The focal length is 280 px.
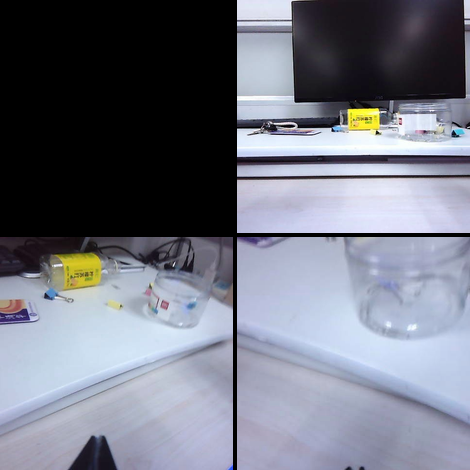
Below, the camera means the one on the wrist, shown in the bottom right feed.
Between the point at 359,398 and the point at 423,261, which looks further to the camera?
the point at 359,398

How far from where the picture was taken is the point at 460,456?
0.684 feet

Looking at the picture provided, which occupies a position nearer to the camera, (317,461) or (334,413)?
(317,461)

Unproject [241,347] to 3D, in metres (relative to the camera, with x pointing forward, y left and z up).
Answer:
(0.342, 0.126, 0.007)

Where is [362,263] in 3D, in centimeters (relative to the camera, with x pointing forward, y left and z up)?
(20.9, -0.7, 6.5)

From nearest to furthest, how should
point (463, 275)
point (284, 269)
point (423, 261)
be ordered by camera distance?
point (423, 261) < point (463, 275) < point (284, 269)

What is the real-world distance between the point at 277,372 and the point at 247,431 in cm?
7.0

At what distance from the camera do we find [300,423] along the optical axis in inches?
10.05

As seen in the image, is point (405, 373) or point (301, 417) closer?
point (405, 373)

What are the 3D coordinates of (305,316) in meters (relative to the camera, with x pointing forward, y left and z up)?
(0.270, 0.043, 0.034)

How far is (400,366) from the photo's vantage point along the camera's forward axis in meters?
0.205

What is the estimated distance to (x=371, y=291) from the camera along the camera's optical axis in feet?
0.725

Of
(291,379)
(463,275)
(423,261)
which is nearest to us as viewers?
(423,261)

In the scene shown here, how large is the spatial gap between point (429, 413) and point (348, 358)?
3.41 inches

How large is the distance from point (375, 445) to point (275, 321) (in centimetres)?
14.1

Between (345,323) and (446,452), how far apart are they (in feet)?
0.446

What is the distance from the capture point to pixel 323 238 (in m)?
0.405

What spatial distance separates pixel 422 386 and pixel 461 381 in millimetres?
27

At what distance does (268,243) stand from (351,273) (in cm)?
22.7

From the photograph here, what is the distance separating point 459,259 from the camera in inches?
7.64

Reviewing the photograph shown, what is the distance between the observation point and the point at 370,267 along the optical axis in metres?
0.206

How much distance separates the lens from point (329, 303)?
11.01 inches

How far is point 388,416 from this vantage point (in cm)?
24.5
